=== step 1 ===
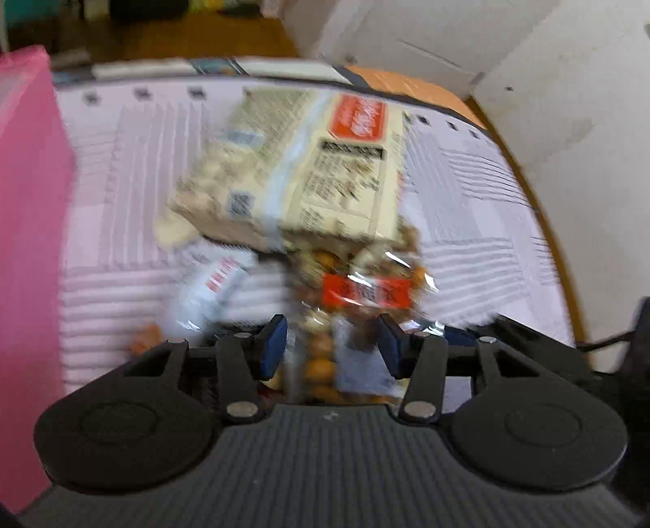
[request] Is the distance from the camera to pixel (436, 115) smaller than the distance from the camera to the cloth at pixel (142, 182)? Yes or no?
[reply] no
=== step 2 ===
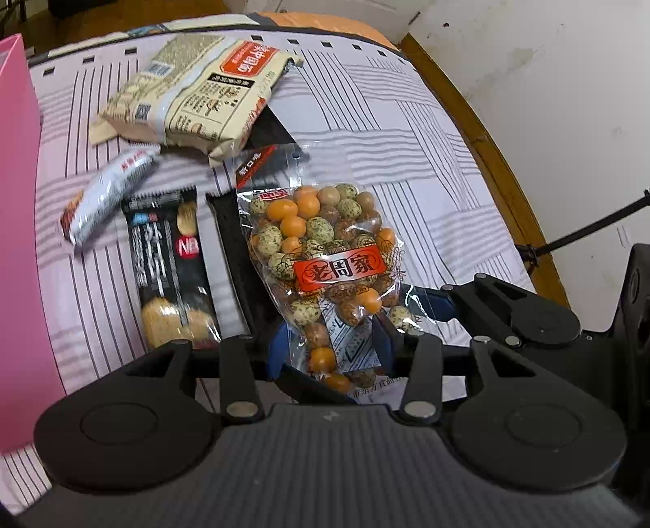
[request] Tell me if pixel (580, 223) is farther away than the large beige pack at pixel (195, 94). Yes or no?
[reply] yes
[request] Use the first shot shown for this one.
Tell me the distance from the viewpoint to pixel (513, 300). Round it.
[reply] about 28 cm
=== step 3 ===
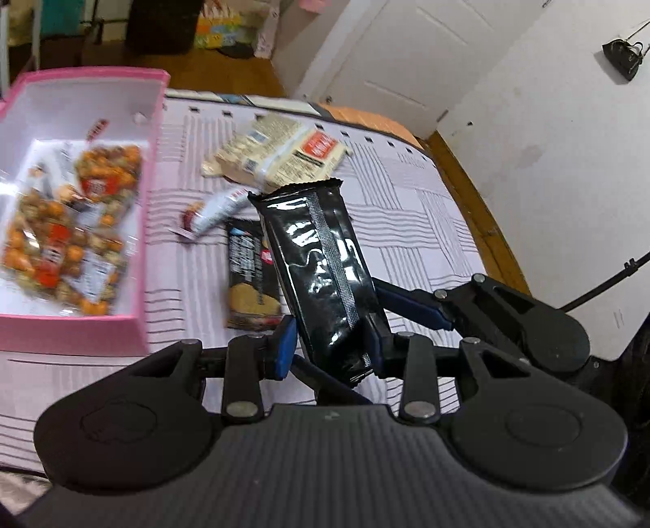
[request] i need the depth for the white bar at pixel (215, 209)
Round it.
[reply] about 30 cm
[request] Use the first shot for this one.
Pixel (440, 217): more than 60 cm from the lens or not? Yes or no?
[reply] no
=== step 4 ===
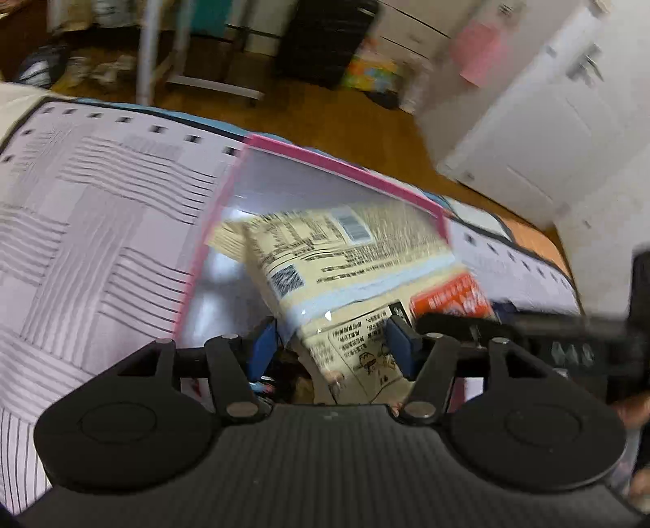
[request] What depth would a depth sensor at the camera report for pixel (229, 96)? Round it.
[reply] about 103 cm
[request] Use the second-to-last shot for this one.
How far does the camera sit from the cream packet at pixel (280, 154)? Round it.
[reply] about 36 cm
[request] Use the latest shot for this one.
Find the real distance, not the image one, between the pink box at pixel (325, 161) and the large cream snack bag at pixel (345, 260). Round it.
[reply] about 14 cm
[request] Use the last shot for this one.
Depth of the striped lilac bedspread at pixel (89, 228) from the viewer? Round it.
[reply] about 23 cm
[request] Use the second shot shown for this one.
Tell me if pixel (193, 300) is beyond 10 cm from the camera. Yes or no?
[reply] yes
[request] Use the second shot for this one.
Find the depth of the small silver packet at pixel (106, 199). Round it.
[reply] about 17 cm
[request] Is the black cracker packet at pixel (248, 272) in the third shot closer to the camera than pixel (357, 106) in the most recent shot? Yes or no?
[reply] yes
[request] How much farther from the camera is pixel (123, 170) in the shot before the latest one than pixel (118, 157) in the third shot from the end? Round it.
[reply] 8 cm
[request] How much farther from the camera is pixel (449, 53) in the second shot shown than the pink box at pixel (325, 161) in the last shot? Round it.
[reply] 102 cm
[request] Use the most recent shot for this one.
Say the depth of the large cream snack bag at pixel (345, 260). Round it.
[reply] about 14 cm
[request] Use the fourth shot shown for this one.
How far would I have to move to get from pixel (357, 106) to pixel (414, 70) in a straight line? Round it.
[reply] about 43 cm
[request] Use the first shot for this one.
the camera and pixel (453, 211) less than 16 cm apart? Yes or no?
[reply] no
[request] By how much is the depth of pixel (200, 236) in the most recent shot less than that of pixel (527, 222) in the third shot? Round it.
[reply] 106 cm
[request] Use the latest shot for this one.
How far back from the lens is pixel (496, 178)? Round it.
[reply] about 133 cm
